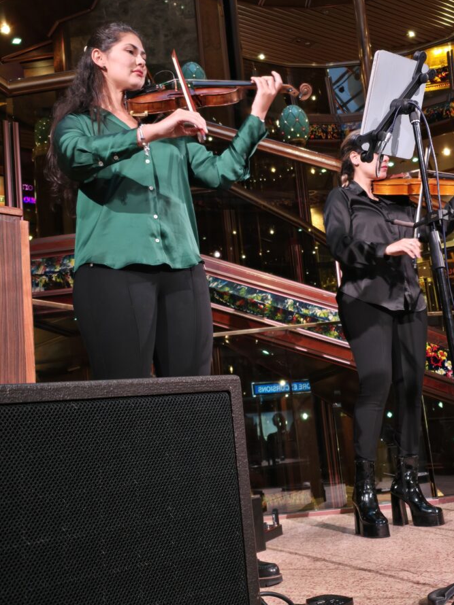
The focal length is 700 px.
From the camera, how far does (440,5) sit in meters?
13.9

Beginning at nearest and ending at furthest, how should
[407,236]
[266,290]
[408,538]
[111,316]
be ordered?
[111,316]
[408,538]
[407,236]
[266,290]

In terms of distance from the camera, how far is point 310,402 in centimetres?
343

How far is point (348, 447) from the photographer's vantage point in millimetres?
3388

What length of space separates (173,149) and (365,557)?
141 cm

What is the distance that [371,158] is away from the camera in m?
2.20

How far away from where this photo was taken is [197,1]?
27.7 feet

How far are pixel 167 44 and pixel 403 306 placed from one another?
6.61m

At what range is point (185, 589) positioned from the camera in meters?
1.02

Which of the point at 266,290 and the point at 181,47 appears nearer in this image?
the point at 266,290

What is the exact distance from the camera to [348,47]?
15287 millimetres

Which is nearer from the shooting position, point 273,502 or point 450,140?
point 273,502

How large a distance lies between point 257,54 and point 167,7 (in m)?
6.56

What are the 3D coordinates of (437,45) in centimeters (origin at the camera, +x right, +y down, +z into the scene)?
(419, -511, 1390)

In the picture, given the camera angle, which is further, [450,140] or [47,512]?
[450,140]

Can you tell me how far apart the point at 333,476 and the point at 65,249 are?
295 centimetres

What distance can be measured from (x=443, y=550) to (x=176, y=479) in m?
1.50

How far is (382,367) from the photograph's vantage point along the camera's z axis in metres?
2.72

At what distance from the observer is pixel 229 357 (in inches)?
138

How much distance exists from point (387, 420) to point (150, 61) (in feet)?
21.1

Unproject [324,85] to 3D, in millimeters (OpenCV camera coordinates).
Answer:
(1922, -4293, 13807)

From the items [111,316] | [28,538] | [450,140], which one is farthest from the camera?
[450,140]

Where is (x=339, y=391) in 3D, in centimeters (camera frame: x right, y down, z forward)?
(55, 43, 343)
